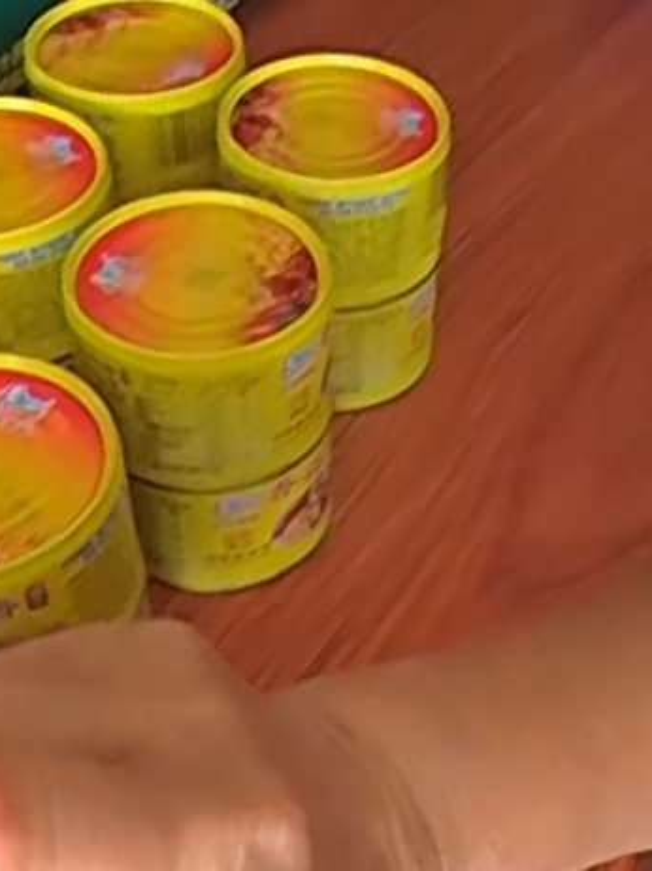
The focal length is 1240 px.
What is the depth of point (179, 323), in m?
0.329
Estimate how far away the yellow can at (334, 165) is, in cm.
40.0
